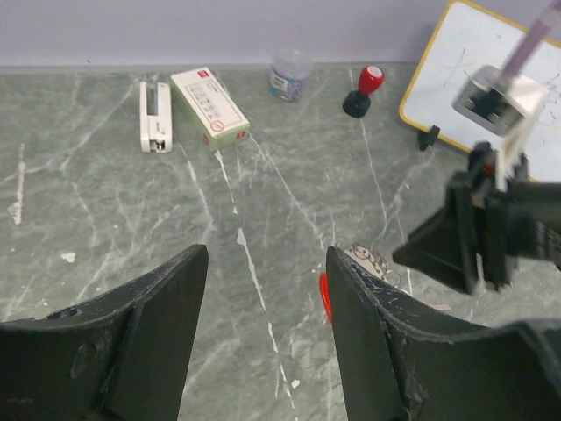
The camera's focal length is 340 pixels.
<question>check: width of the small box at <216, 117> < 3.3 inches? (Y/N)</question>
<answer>Y.</answer>
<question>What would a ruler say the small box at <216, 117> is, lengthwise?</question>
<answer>4.5 inches.</answer>
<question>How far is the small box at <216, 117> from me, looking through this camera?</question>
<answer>17.1 inches.</answer>
